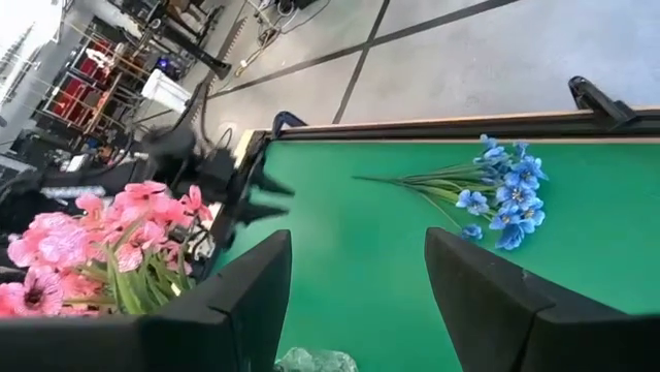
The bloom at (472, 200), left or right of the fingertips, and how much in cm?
Right: 15.3 centimeters
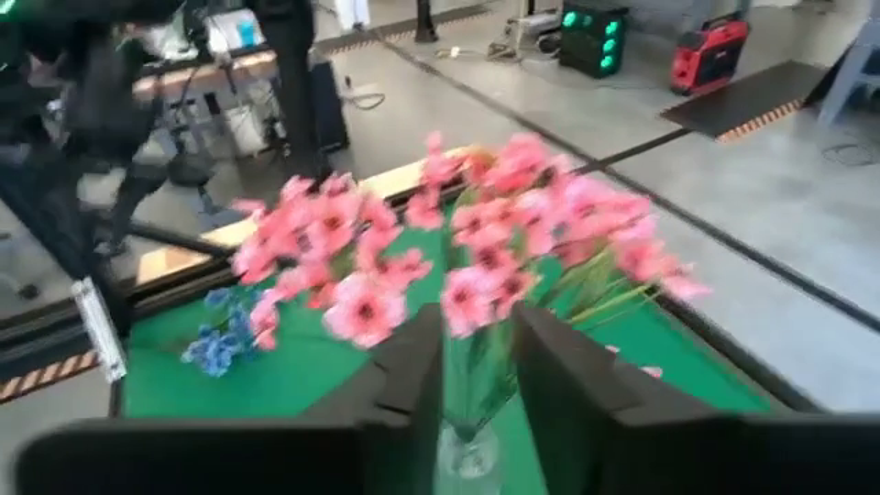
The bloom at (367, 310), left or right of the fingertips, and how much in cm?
Left: 4.5 centimeters
